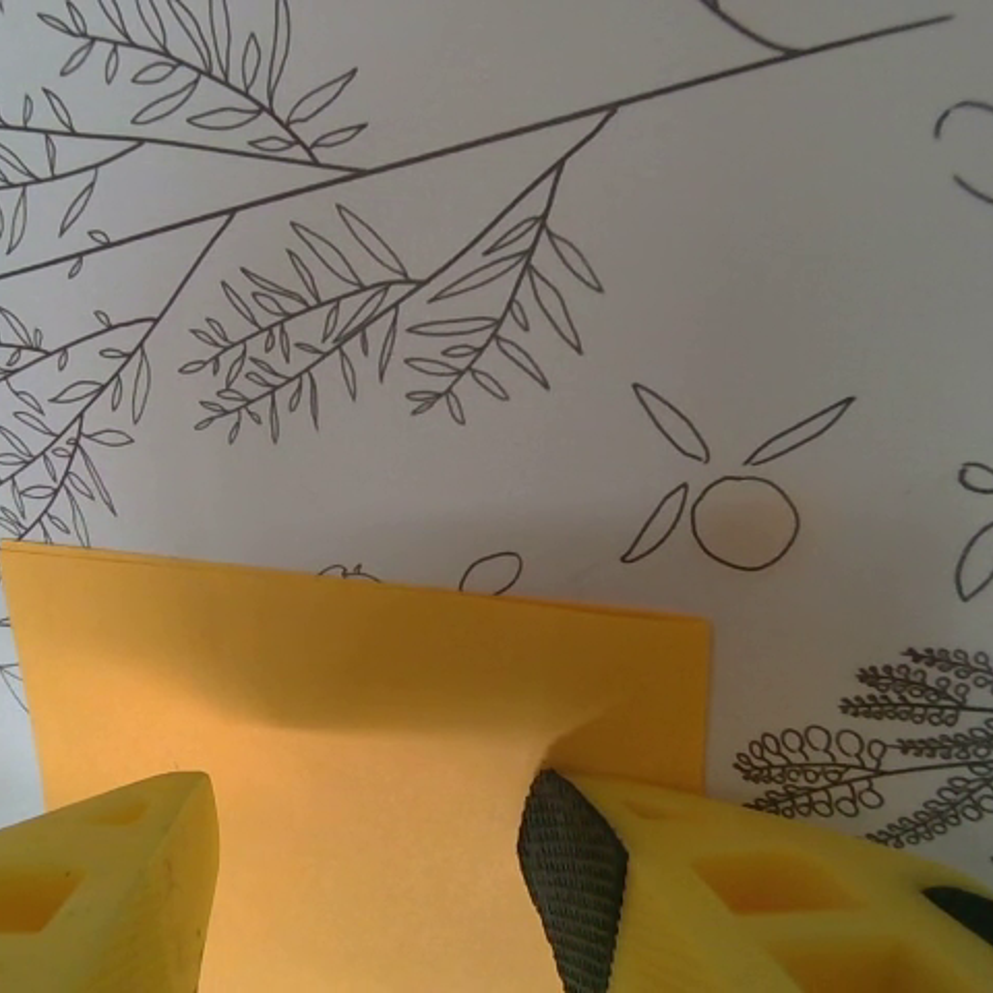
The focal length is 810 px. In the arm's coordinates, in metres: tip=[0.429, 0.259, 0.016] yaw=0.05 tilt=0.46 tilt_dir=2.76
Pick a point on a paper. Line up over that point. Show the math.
Paper: at (371, 725)
Spot straight below the gripper: (404, 784)
Gap right in the picture ~ -0.005 m
Gap up in the picture ~ 0.007 m
Picture right, in the arm's axes = (cos(yaw), sin(yaw)) = (cos(0.05), sin(0.05)) = (0.999, 0.050)
Picture up, in the arm's axes = (-sin(yaw), cos(yaw)) = (-0.050, 0.999)
Move = gap right * picture right + gap up * picture up = -0.005 * (0.999, 0.050) + 0.007 * (-0.050, 0.999) = (-0.005, 0.007) m
Target = tip + move = (0.429, 0.259) + (-0.005, 0.007) = (0.424, 0.266) m
Length of the move = sqrt((-0.005)**2 + 0.007**2) = 0.009 m
Lined up to begin with (within 0.02 m)? 0.009 < 0.02, so yes
